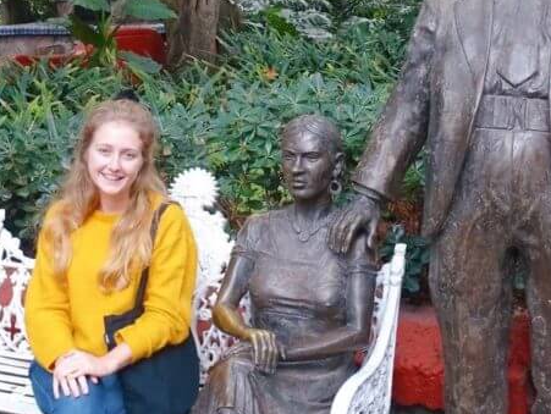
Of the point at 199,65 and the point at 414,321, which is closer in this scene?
the point at 414,321

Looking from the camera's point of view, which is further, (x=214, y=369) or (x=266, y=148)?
(x=266, y=148)

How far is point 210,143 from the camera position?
4337 mm

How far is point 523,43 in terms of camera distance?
287 cm

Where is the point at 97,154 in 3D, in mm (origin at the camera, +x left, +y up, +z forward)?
(512, 150, 3153)

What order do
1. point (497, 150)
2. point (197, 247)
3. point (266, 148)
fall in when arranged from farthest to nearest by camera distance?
point (266, 148) → point (197, 247) → point (497, 150)

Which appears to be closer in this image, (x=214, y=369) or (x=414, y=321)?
(x=214, y=369)

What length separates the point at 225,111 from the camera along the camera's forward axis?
4.68 m

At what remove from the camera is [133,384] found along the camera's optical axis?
10.1ft

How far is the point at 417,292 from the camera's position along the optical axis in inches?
156

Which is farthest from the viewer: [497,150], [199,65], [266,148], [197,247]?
[199,65]

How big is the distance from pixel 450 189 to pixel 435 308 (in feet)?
1.27

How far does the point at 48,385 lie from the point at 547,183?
151 cm

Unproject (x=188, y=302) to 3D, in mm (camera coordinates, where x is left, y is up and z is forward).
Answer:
(255, -280, 3220)

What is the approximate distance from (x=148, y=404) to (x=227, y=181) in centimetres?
135

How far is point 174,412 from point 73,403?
1.15 feet

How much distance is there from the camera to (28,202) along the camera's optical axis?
4.61m

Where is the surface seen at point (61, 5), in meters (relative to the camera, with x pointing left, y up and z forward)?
(3.09, 2.91, 15.89)

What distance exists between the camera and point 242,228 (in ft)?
10.5

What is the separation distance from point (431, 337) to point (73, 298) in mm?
1202

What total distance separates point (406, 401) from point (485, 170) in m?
1.02

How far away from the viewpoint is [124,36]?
9.18 meters

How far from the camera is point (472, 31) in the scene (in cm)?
293
